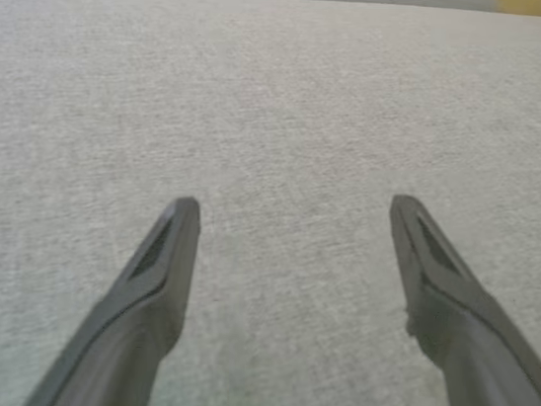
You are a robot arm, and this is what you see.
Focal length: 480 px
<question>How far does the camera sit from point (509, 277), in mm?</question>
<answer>151mm</answer>
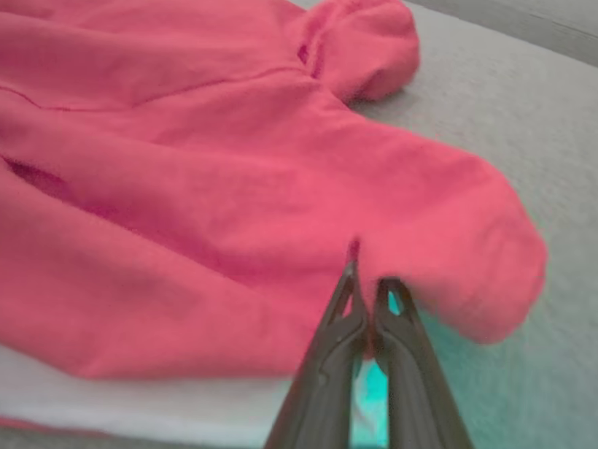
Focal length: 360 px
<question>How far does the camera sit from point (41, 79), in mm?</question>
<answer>170mm</answer>
